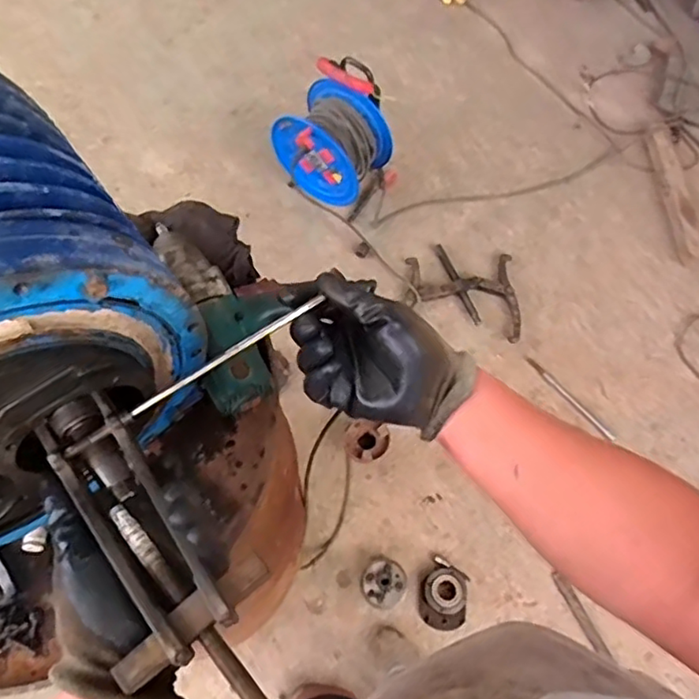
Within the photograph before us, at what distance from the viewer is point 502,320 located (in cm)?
186.5

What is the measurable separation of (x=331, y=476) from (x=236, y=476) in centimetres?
94.0

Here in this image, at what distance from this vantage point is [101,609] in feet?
1.343

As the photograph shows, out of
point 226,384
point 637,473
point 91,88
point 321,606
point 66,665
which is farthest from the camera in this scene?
point 91,88

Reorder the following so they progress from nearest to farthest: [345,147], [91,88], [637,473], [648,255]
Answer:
[637,473], [345,147], [648,255], [91,88]

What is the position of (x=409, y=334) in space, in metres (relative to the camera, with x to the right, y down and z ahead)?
(0.048, -0.012, 0.488)

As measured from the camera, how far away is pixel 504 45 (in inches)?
101.35

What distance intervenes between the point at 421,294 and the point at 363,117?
0.549m

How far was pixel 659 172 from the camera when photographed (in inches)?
88.18

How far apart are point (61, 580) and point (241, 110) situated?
7.055 ft

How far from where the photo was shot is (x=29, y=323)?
1.317 ft

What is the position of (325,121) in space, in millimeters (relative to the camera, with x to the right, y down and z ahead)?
(-69, -651, 1738)

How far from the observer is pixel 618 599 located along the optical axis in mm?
434

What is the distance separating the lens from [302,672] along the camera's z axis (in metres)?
1.404

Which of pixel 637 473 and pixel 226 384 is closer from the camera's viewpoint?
pixel 637 473

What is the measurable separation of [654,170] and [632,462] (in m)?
2.145

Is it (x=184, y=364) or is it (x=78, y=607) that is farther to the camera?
(x=184, y=364)

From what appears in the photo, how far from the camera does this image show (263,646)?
1409 millimetres

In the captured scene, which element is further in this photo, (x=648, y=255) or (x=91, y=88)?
(x=91, y=88)

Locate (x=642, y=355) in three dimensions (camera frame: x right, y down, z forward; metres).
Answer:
(0.883, 0.018, 1.838)

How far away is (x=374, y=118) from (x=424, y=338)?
4.839ft

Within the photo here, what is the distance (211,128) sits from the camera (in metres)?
2.240

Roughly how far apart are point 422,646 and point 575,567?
112.3 cm
